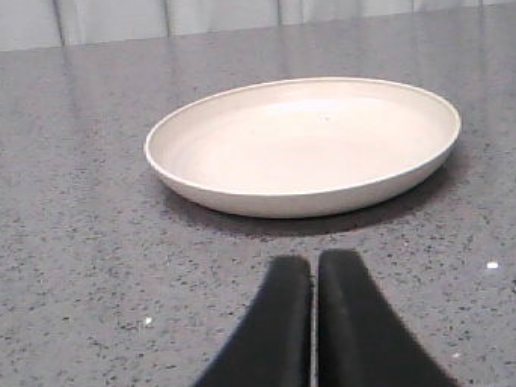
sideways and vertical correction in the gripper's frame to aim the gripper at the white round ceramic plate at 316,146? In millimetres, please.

Right by 10 millimetres and down by 127 millimetres.

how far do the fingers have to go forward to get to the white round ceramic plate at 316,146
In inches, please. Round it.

Approx. 14 inches.

